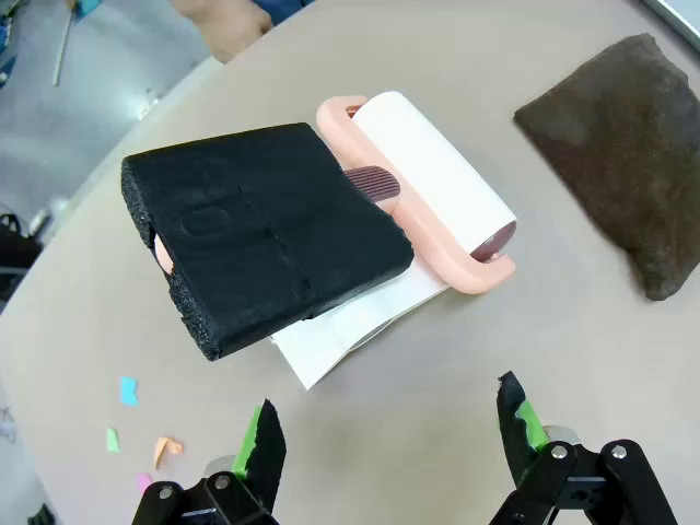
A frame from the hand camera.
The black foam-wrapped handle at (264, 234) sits 13.0 centimeters from the camera.
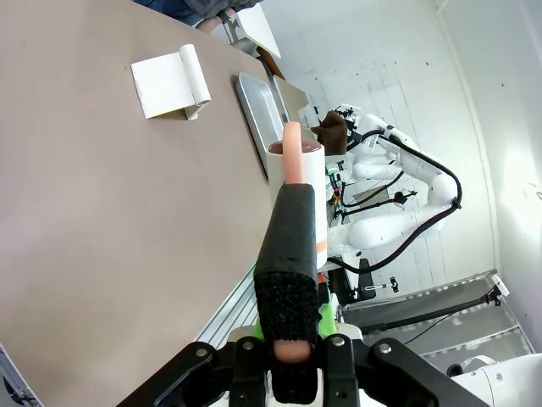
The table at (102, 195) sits 34.0 centimeters from the camera.
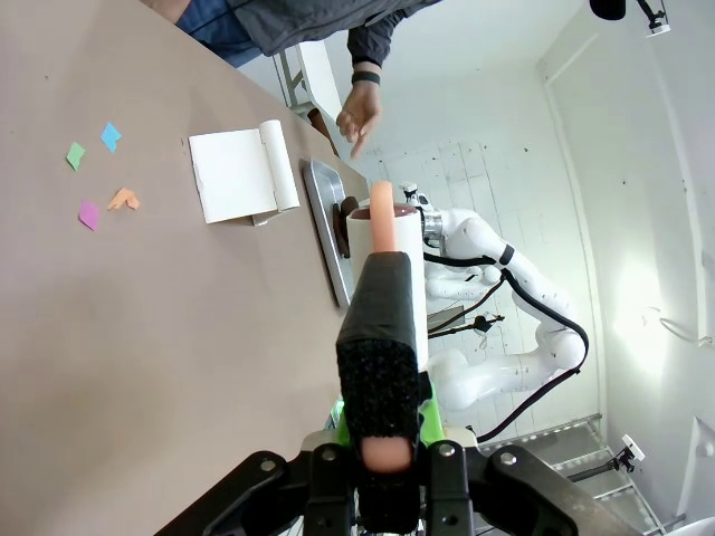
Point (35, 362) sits 18.1 centimeters from the camera.
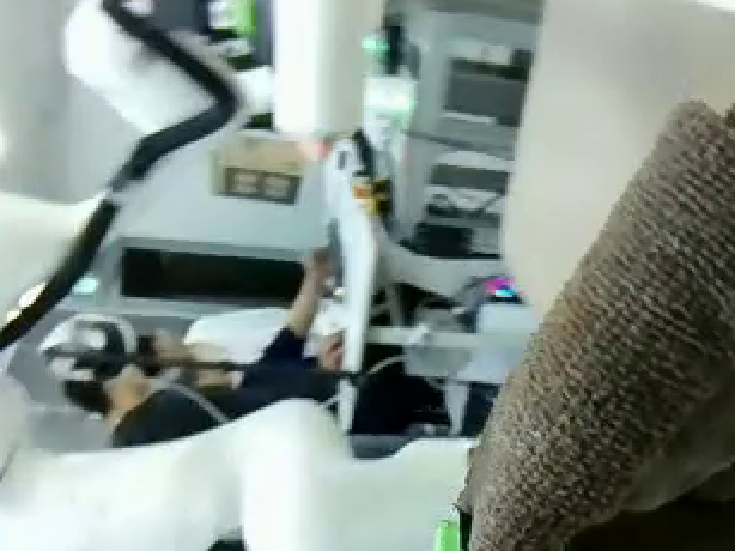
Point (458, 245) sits 230.5 centimeters from the camera.
